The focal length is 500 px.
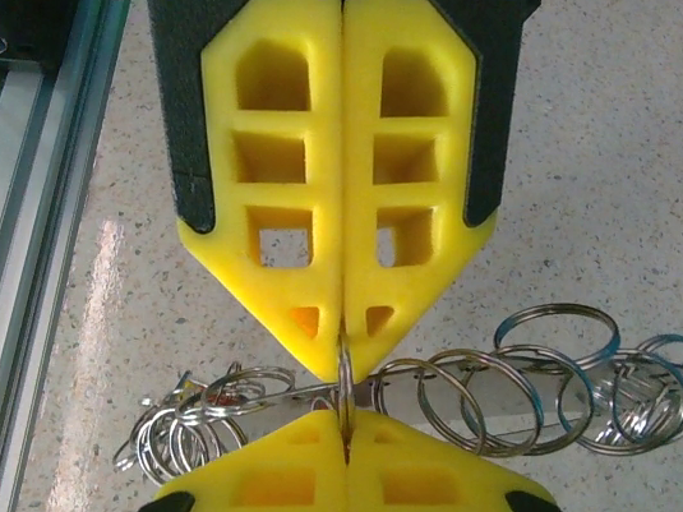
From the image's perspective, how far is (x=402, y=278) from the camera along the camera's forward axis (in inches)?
3.27

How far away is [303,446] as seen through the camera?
7.7 cm

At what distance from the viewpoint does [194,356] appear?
264mm

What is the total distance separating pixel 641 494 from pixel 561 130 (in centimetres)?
23.2

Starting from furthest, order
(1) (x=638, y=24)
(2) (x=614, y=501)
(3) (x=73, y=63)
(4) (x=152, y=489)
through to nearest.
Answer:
(1) (x=638, y=24), (3) (x=73, y=63), (2) (x=614, y=501), (4) (x=152, y=489)

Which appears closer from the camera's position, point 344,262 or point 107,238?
point 344,262

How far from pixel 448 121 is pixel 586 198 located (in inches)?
11.62

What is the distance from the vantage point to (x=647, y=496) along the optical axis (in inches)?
10.50

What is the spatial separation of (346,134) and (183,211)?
0.027 metres

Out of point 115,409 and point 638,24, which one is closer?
point 115,409

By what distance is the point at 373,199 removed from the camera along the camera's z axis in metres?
0.079

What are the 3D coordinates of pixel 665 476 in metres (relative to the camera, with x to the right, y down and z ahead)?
(0.177, 0.121, 0.272)

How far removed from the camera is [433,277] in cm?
8.4

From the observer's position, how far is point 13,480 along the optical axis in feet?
0.766

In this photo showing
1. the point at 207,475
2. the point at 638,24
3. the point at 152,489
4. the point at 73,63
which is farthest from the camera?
the point at 638,24

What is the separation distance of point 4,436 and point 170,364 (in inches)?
3.25

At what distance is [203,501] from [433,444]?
34 millimetres

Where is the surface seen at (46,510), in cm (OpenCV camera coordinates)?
(-13.7, 11.8, 23.0)

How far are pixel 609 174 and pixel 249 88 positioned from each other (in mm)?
333

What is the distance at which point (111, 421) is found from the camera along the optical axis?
247mm

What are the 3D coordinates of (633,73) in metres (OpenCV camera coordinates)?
(0.225, -0.140, 0.380)

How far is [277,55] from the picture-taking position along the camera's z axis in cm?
7.3

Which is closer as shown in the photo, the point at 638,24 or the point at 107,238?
the point at 107,238
